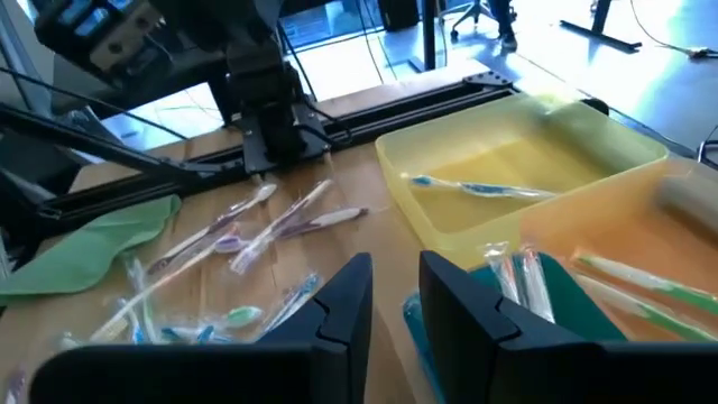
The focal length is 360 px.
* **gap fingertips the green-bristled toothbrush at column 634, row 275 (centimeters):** 31
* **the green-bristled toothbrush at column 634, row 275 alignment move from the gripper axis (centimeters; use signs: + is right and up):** 23, -12
